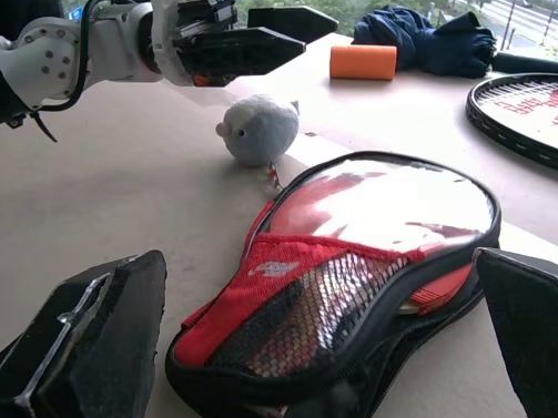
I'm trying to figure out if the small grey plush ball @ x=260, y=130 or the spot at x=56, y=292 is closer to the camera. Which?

The spot at x=56, y=292

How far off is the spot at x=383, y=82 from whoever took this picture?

24 inches

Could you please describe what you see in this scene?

A red and black paddle case with a clear window and a mesh pocket lies on a pale surface, with a small round grey plush toy just behind it. Further back are an orange cylinder, a bundle of dark blue fabric and part of a strung racket, with greenery visible beyond. Black gripper fingers show at the lower edges, and a white and black robot arm reaches in from the upper left.

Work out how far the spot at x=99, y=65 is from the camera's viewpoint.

14 inches

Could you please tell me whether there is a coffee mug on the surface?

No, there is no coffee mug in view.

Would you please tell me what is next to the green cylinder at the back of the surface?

The cylinder is orange; dark blue fabric is beside it.

